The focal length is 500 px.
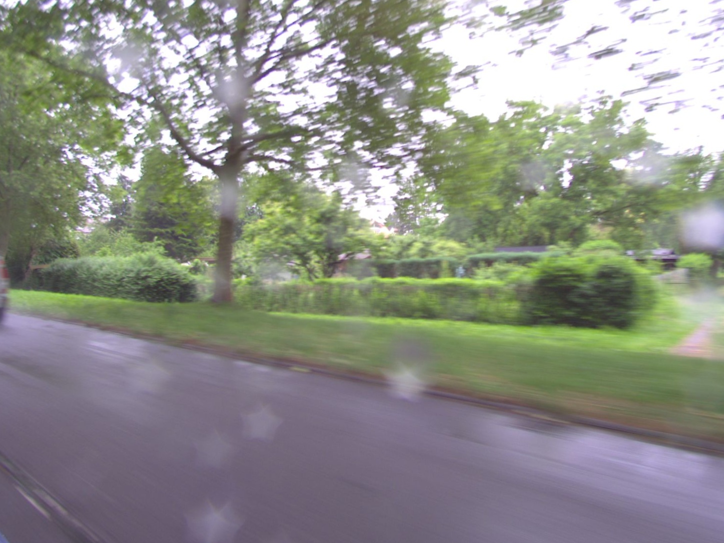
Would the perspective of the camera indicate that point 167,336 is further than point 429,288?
No

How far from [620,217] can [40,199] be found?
46.6 m

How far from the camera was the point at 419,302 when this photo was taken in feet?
72.8

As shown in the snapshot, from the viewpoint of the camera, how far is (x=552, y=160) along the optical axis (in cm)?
3983

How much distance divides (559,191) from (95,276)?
35.4 m

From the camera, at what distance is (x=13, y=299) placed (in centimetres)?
1211

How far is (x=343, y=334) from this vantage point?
844cm

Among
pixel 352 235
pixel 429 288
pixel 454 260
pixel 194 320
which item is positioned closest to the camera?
pixel 194 320

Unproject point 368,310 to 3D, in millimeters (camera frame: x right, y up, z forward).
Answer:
(314, -1814, 23615)

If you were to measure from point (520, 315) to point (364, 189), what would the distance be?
7.87 meters

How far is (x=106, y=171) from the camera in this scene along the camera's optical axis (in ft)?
129

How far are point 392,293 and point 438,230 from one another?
28.9 m

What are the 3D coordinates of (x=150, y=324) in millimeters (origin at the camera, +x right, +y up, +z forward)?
(-4805, -1167, 11345)

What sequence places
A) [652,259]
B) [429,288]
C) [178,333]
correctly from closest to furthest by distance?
[178,333] < [429,288] < [652,259]

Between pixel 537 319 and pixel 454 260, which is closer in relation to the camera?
pixel 537 319

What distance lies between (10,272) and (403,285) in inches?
615

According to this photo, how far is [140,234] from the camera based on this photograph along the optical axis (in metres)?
64.5

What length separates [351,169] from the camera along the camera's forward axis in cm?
2048

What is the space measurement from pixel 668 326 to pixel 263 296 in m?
19.0

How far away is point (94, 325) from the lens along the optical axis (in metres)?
12.4

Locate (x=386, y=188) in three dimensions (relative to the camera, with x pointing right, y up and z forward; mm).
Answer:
(823, 2716, 16697)

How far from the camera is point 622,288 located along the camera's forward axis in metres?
17.3

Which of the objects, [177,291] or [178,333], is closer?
[178,333]
